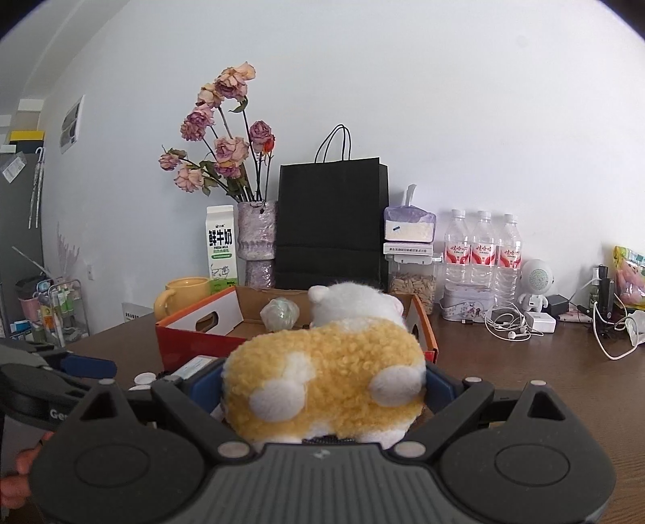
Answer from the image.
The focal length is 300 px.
I need the actual distance from the soft yellow-and-white plush toy animal at (327, 387) to the surface at (485, 141), not the on-screen one.
A: 332 millimetres
B: 711 millimetres
Answer: B
Depth of the soft yellow-and-white plush toy animal at (327, 387) from the viewer?
A: 152 millimetres
B: 107 millimetres
Answer: B
please estimate depth for the surface at (292, 39)
A: 96 millimetres
B: 668 millimetres
C: 350 millimetres
D: 183 millimetres
Answer: B
Quick check: how far is the surface at (137, 167) from the surface at (367, 131)?
A: 971 millimetres
B: 1804 millimetres
Answer: A
what is distance of the surface at (485, 141) to the camera
A: 566 millimetres
B: 1045 millimetres
Answer: A
Depth reading at the surface at (367, 131)?
A: 1101 millimetres
B: 667 millimetres
C: 1817 millimetres
Answer: B
